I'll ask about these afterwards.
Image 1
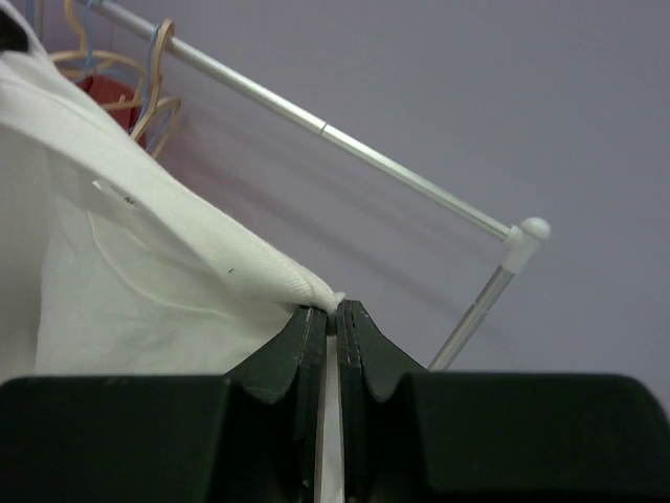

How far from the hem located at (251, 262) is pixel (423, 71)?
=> ~534 mm.
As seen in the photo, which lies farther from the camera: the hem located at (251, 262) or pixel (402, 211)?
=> Pixel (402, 211).
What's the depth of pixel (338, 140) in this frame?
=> ~471 mm.
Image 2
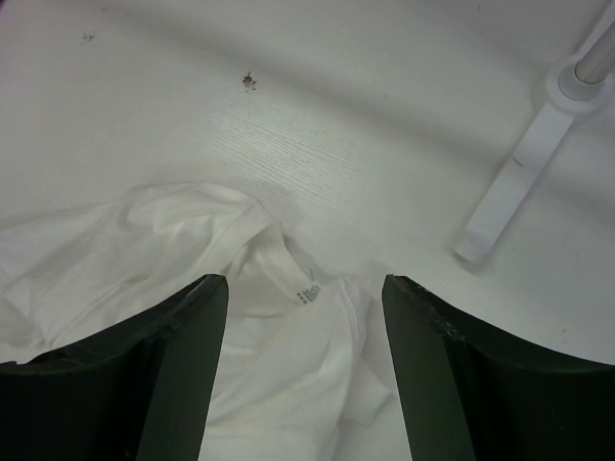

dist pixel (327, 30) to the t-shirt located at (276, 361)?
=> ~330 mm.
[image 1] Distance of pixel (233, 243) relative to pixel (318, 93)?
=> ~566 mm.
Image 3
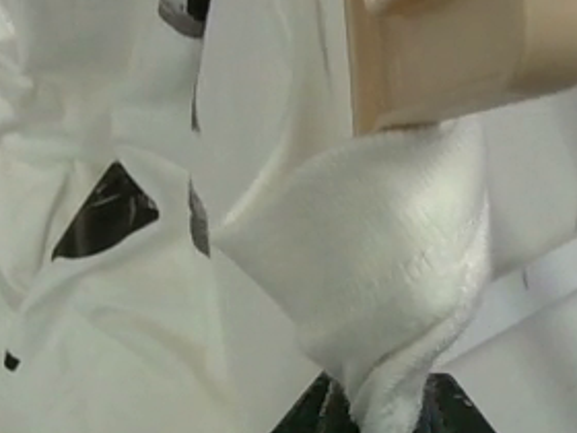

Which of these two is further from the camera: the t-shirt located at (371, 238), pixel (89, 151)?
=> Pixel (89, 151).
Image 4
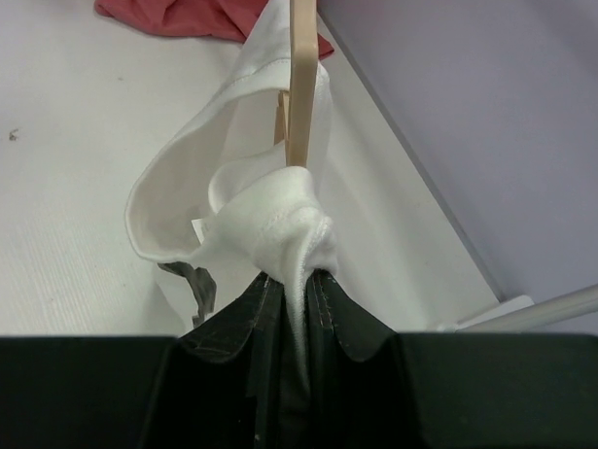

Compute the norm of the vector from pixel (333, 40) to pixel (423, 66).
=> ~202 mm.
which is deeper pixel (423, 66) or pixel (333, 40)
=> Pixel (333, 40).
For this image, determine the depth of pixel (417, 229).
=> ~628 mm.
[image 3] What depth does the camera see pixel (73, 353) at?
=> ~416 mm.
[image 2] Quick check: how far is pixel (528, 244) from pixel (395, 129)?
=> ~162 mm.
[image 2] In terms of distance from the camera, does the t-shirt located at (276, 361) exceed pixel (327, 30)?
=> No.
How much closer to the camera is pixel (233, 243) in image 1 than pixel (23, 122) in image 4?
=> 327 mm.
